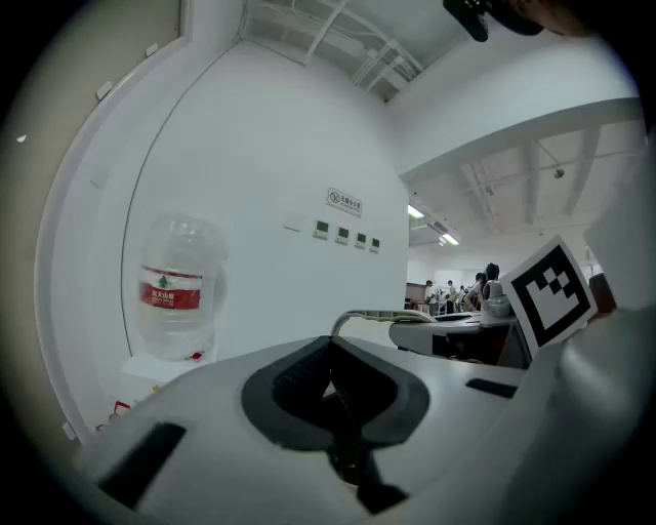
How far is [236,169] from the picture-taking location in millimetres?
616

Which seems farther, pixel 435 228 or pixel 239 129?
pixel 435 228

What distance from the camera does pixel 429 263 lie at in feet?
17.479

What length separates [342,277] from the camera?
873mm

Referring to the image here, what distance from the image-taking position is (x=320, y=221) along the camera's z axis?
0.823 m

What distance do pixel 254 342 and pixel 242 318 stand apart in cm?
13.1

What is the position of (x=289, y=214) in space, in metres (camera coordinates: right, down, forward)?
(-0.192, -0.236, 0.742)

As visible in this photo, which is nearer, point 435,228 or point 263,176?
point 263,176

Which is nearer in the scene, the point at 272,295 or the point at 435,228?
the point at 272,295

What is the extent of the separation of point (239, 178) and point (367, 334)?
1146 mm

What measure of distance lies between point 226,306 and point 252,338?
0.627ft

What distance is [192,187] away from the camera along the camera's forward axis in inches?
20.36

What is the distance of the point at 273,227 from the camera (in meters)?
0.699

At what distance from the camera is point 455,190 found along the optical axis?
280.6 cm

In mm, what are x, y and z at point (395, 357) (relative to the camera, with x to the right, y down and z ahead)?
(37, 53, 74)

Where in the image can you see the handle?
[370, 316]

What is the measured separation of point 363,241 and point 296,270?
0.467 metres

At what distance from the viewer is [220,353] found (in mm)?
545
